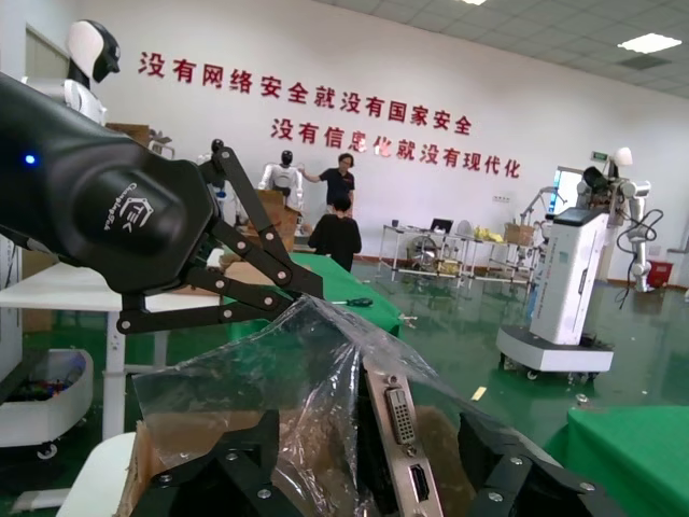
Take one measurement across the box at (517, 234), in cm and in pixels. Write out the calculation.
Actual span: about 34.8 cm
Opposite edges: (505, 233), (532, 236)
Apparent span = sqrt((532 - 505)^2 + (236 - 233)^2) = 27 px
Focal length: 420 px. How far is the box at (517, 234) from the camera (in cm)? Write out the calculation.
Distance = focal length * actual span / apparent span = 420 * 34.8 / 27 = 541.3 cm
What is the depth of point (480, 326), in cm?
395.5
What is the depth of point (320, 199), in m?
5.550
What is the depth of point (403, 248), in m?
5.830
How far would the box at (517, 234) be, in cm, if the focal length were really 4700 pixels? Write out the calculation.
Distance = focal length * actual span / apparent span = 4700 * 34.8 / 27 = 6057.8 cm
